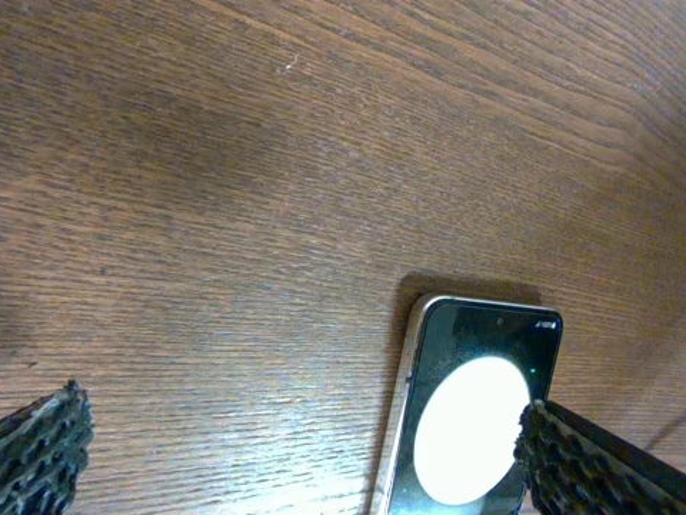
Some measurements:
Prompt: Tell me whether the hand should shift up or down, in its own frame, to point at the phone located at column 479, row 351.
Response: down

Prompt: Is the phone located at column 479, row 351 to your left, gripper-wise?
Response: No.

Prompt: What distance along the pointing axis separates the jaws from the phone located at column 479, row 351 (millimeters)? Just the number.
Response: 63

